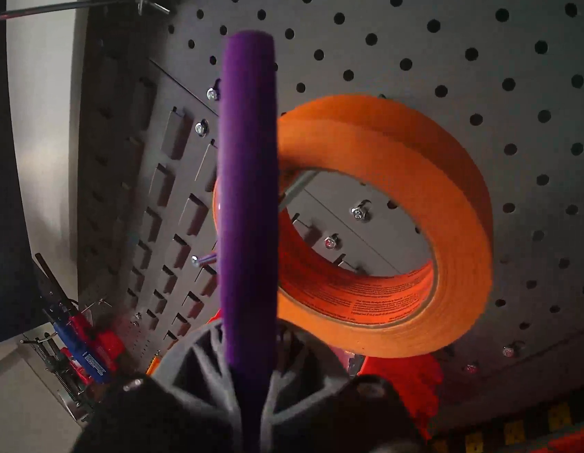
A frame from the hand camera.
Question: What's the straight distance from the surface at 265,137 over to the surface at 447,101? Use m.
Answer: 0.161 m

Question: What's the straight distance from the surface at 311,305 over to the surface at 15,81? Use m.
Answer: 0.889 m

Question: What's the straight distance from the surface at 59,444 over to the surface at 265,349? Use m.
Answer: 2.641 m

Question: Pick the farther one: the surface at 15,81 or the surface at 447,101.
Answer: the surface at 15,81

Question: Say which is more distant from the camera: the surface at 265,349 or the surface at 313,28.
Answer: the surface at 313,28

